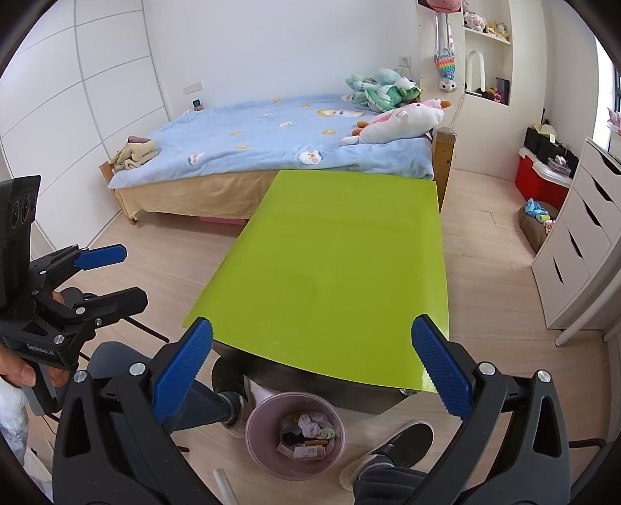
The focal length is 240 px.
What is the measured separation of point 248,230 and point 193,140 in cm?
105.9

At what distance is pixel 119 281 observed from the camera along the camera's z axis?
1.06 meters

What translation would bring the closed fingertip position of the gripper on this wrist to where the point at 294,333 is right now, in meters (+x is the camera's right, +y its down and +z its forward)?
(-0.027, 0.093, 0.236)

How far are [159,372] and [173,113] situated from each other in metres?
2.78

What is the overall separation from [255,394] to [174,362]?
2.283 ft

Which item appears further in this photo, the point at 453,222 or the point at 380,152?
the point at 453,222

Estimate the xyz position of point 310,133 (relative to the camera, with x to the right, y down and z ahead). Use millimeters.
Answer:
(1, -527, 975)

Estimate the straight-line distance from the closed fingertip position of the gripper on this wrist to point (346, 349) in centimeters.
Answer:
24.0

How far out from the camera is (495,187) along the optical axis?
1250 mm

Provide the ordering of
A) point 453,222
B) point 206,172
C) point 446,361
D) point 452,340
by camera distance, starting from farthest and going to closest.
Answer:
1. point 453,222
2. point 206,172
3. point 452,340
4. point 446,361

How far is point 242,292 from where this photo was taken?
435mm

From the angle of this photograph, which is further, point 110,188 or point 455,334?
point 110,188

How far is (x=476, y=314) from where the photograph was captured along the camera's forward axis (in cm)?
70.4

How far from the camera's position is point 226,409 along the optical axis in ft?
1.51

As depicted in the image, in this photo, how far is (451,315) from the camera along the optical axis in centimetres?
72.4

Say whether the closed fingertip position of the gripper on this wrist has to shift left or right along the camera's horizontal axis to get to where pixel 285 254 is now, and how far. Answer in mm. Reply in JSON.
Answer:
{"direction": "left", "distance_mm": 53}

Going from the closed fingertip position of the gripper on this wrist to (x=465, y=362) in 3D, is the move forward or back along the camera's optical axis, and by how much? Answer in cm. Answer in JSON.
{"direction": "back", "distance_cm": 6.1}

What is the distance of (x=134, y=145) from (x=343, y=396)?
1611 mm

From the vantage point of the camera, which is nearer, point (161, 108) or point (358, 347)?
point (358, 347)

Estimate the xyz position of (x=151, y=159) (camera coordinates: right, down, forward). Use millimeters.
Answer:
(-1003, -587, 1187)

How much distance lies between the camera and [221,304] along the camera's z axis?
1.380 ft

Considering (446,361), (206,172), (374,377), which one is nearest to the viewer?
(446,361)

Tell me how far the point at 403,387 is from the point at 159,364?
1.040 ft

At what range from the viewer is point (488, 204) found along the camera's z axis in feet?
3.70

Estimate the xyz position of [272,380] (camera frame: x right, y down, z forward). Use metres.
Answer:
(-0.091, 0.308, 0.508)

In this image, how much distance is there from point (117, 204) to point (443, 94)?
8.847 feet

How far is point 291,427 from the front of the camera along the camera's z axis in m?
0.52
